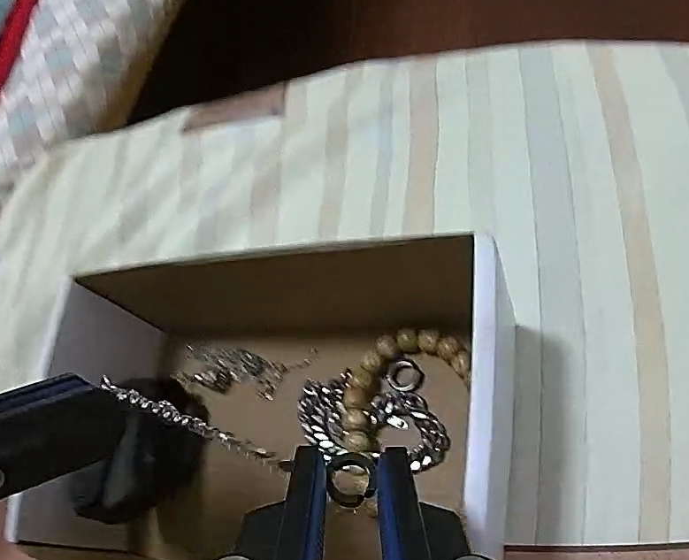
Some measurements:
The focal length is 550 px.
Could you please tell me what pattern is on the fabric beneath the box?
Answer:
The fabric has a pattern of stripes.
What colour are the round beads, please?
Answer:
The round beads are tan or light brown.
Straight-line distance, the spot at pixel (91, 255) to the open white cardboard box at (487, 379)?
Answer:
Roughly 11.1 inches.
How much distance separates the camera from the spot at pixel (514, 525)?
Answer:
Roughly 7.0 inches.
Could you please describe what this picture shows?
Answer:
A gripper holds a small ring over an open box containing chains, a beaded loop, another ring and a dark soft-looking item, all resting on a striped cloth.
